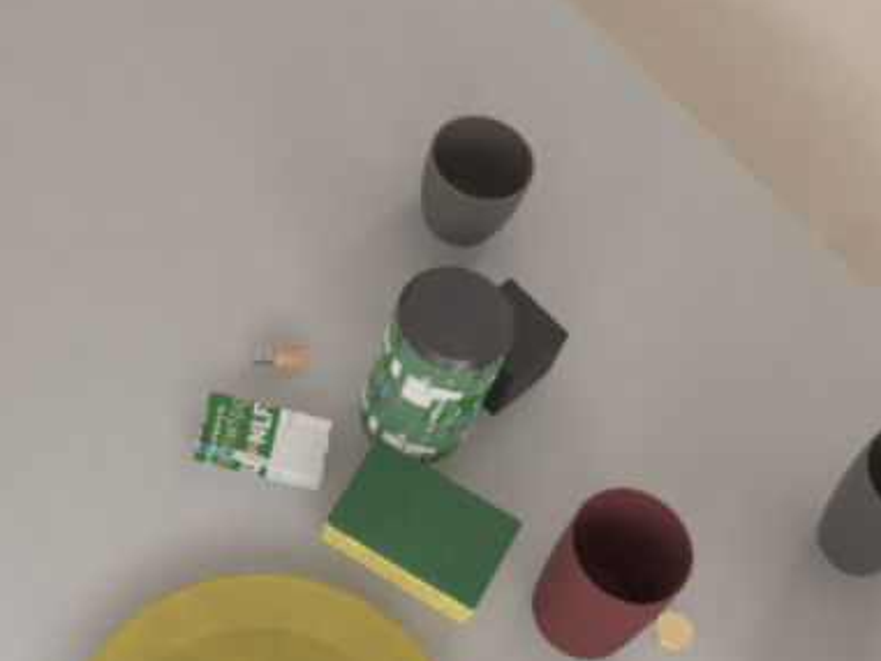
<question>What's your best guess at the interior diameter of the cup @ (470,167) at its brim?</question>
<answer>Around 2.5 inches.</answer>
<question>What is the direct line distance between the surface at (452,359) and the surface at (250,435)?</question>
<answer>Around 5.7 inches.</answer>
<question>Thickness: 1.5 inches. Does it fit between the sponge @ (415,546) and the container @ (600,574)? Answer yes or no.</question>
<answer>No.</answer>
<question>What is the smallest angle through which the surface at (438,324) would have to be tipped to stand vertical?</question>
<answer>Around 90 deg.</answer>
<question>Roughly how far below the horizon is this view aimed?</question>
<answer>Around 57 deg.</answer>
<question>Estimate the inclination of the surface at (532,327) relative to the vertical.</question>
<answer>Around 90 deg.</answer>
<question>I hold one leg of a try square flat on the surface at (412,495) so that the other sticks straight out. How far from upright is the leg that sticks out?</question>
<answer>Around 0 deg.</answer>
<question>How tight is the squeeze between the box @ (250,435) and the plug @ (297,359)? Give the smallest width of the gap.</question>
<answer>Around 1.1 inches.</answer>
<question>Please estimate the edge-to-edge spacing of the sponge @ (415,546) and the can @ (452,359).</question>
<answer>Around 0.2 inches.</answer>
